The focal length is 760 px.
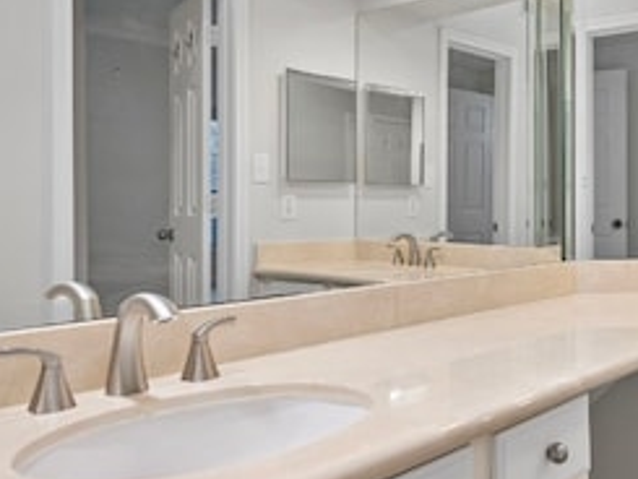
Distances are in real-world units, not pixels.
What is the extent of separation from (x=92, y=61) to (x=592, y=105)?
1568mm

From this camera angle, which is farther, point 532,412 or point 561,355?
point 561,355

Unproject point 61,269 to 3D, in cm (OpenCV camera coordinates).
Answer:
(-38, 4, 134)

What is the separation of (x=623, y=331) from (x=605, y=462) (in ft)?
3.16

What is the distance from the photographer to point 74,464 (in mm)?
1141

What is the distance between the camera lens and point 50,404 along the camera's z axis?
121 cm

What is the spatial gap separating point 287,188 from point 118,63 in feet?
1.39

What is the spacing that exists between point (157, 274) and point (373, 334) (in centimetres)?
51

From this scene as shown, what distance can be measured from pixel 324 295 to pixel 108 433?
0.60 meters

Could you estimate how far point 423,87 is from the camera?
1.98 m

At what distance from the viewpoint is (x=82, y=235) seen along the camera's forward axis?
1.37m

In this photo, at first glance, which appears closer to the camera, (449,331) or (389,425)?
(389,425)

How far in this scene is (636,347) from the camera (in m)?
1.45

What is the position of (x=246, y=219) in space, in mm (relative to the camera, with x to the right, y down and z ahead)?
(-127, -41, 1591)

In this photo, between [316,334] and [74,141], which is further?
[316,334]

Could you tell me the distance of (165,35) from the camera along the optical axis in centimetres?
147

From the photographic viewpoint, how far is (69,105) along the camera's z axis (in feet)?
4.38

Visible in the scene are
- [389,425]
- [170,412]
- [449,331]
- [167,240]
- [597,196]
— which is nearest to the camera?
[389,425]

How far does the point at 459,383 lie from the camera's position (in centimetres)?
123

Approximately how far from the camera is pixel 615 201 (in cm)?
237

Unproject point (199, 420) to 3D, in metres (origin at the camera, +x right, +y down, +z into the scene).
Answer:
(-0.17, 0.28, 1.26)

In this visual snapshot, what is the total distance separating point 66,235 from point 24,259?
7cm

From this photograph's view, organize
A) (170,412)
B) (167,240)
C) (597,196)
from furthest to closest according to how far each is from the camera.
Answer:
(597,196) > (167,240) > (170,412)
